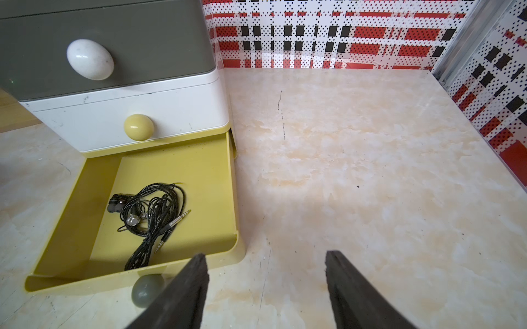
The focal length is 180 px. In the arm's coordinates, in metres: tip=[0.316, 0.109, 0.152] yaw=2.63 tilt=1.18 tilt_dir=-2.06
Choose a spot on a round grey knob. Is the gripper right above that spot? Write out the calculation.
Round grey knob: at (149, 286)
Where the gripper would land: (272, 302)
Offset right in the image: about -0.121 m
Offset up in the image: about 0.008 m
Image right, in the arm's axes = (cos(yaw), sin(yaw)) = (cos(2.63), sin(2.63)) = (-0.872, 0.490)
Image up, in the arm's axes = (-sin(yaw), cos(yaw)) = (-0.490, -0.872)
Move = offset right * image right + offset up * image up = -0.121 * (-0.872, 0.490) + 0.008 * (-0.490, -0.872) = (0.102, -0.066) m
Target = tip + move = (0.316, 0.109) + (0.102, -0.066) = (0.418, 0.043) m
Length of the move = sqrt(0.102^2 + (-0.066)^2) = 0.121 m
Lined up (within 0.02 m)? 0.121 >= 0.02, so no
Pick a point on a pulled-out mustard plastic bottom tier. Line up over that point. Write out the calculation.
Pulled-out mustard plastic bottom tier: at (86, 252)
Where the gripper would land: (272, 302)
Offset right in the image: about -0.231 m
Offset up in the image: about 0.044 m
Image right, in the arm's axes = (cos(yaw), sin(yaw)) = (cos(2.63), sin(2.63)) = (-0.872, 0.490)
Image up, in the arm's axes = (-sin(yaw), cos(yaw)) = (-0.490, -0.872)
Move = offset right * image right + offset up * image up = -0.231 * (-0.872, 0.490) + 0.044 * (-0.490, -0.872) = (0.180, -0.152) m
Target = tip + move = (0.316, 0.109) + (0.180, -0.152) = (0.496, -0.043) m
Length of the move = sqrt(0.180^2 + (-0.152)^2) = 0.236 m
Lined up before the move (within 0.02 m)? 0.236 >= 0.02, so no
